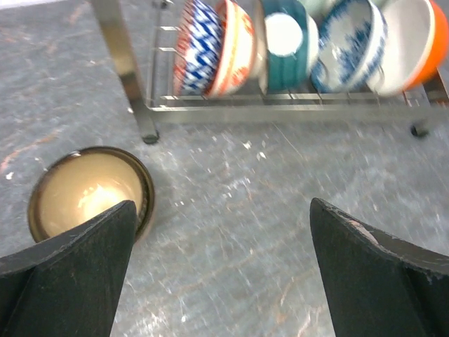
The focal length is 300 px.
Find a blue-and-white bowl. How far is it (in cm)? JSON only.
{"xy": [201, 29], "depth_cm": 31.6}
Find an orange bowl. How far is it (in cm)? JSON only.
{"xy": [440, 45], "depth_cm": 32.8}
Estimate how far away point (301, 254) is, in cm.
36.0
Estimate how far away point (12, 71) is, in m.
0.460
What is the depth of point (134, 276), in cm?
34.6
